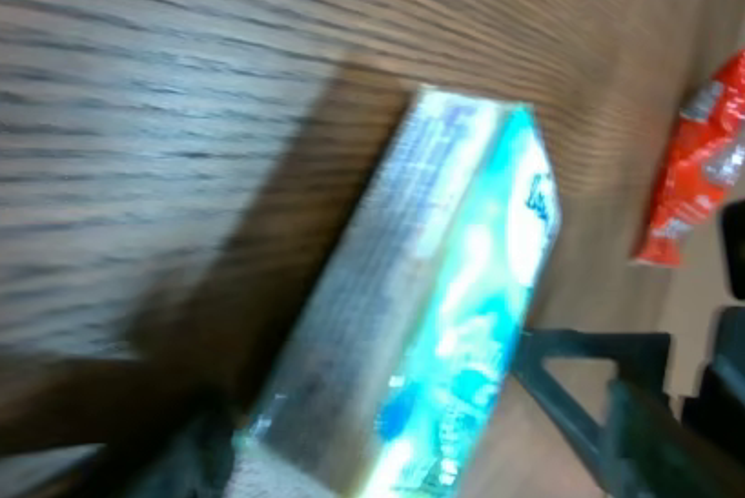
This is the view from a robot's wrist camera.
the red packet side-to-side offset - right 19 cm
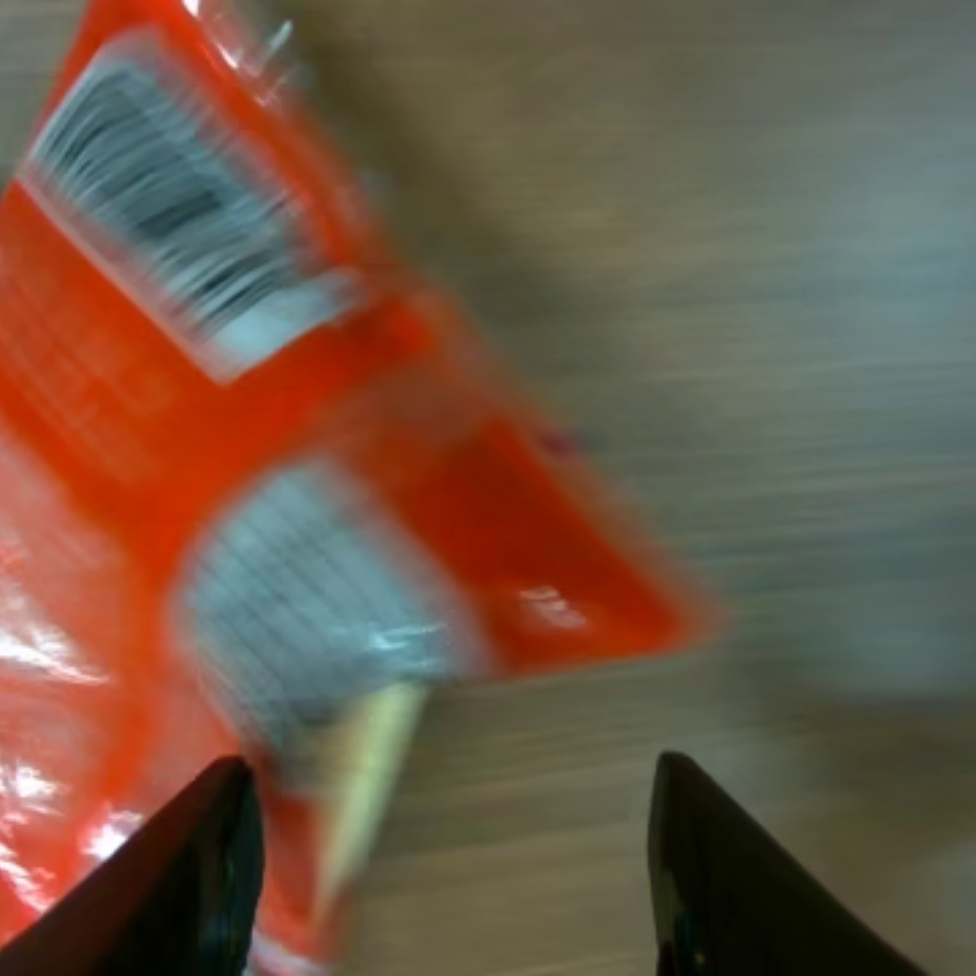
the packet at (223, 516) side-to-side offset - left 3 cm
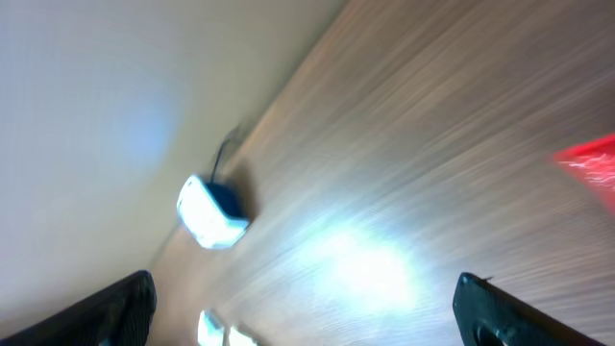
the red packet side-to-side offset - right 21 cm
